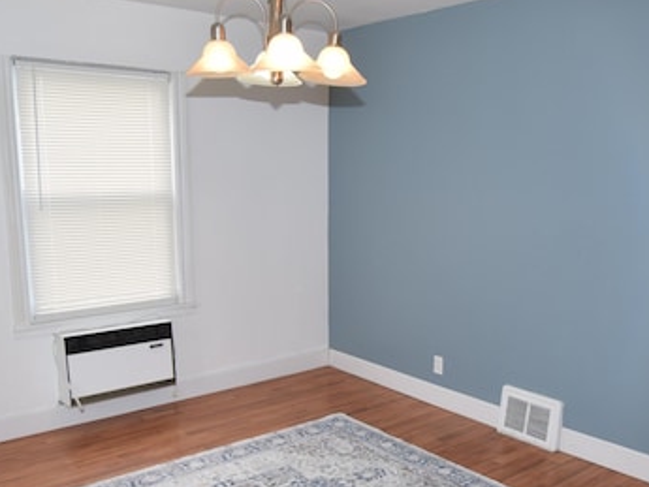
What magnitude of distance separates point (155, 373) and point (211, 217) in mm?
1126

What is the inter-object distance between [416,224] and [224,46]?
8.15ft

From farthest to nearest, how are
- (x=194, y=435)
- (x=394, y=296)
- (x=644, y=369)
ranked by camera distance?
(x=394, y=296)
(x=194, y=435)
(x=644, y=369)

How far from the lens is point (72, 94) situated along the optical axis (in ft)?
12.5

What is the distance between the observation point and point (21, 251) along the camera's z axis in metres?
3.70

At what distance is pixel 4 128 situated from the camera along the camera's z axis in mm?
3612

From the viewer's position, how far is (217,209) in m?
4.48

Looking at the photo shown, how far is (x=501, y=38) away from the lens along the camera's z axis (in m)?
3.74

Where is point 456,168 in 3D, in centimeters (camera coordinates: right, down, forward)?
(84, -48, 408)

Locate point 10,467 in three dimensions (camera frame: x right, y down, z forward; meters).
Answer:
(-1.69, 1.21, 3.40)

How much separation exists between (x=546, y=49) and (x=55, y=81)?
2.78m

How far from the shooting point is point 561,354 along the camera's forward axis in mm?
3566

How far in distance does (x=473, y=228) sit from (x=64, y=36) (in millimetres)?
2671

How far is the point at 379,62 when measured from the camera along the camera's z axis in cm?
454

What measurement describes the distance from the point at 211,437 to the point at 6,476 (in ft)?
3.60

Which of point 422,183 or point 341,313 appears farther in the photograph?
point 341,313

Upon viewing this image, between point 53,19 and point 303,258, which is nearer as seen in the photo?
point 53,19

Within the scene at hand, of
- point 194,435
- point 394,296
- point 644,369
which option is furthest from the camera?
point 394,296

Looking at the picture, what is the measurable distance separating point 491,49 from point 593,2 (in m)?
0.63

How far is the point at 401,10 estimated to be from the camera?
13.6 ft

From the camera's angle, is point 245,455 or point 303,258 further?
point 303,258

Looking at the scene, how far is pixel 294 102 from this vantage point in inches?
189

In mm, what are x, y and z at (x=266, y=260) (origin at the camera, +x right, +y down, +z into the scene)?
(-434, 132, 4779)
